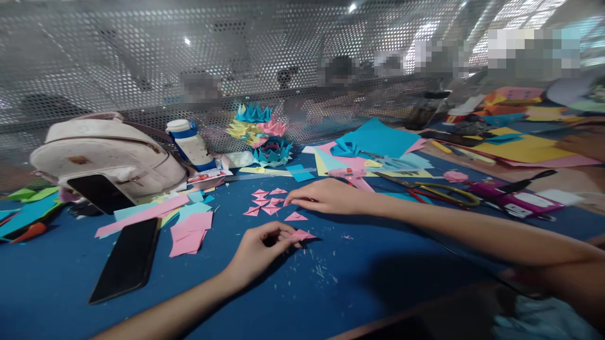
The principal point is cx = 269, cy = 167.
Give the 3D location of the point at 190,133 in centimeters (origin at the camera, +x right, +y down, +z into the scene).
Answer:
(-23.3, -13.3, 43.3)

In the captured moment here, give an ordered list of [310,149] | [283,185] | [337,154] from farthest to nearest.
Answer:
[310,149] > [337,154] > [283,185]

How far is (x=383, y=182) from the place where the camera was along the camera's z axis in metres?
0.396

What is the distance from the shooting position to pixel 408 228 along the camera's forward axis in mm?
285

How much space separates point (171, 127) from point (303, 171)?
16.36 inches

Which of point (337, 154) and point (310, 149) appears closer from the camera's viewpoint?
point (337, 154)

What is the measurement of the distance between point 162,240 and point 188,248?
71mm

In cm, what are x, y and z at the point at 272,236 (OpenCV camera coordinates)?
(0.5, 16.4, 26.4)

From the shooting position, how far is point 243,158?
53.6cm

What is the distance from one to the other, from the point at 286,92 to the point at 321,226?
0.616 m

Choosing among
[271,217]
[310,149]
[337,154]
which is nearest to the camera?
[271,217]

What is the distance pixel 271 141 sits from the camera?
0.525 meters

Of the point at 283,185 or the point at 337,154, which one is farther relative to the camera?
the point at 337,154

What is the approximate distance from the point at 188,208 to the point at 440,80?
1053 millimetres

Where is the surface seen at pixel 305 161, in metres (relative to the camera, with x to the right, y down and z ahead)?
(0.128, -0.028, 0.522)

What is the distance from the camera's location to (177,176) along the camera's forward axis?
470mm

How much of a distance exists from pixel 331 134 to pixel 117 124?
727 mm

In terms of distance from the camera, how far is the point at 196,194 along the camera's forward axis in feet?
1.301

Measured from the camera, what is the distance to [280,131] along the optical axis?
0.463 metres

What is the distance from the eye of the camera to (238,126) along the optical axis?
44.8 cm

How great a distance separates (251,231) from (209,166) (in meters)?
0.377

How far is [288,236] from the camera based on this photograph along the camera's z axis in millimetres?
252
